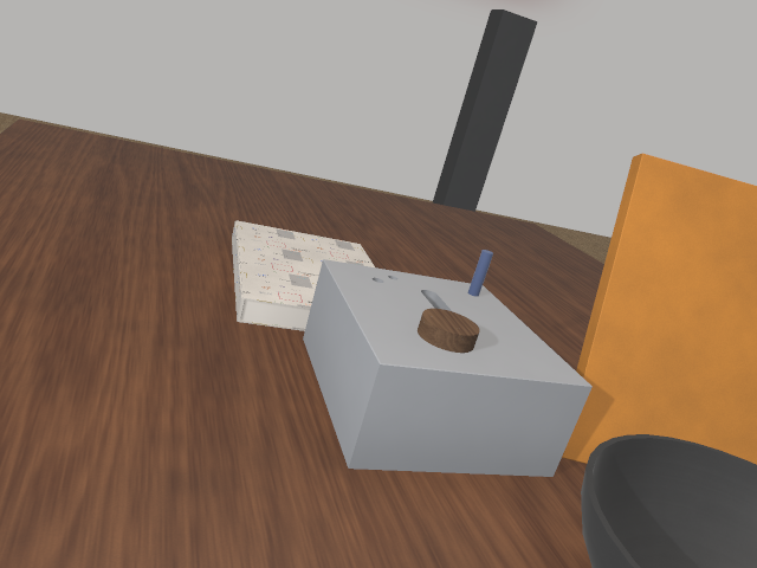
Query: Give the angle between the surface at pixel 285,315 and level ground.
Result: 90°
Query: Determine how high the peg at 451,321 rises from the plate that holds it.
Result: 11 millimetres
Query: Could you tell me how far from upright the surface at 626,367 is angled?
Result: 19°
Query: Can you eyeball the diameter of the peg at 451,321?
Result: 33 millimetres
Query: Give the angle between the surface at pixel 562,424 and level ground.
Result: 90°
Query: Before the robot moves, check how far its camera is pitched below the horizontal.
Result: 19°
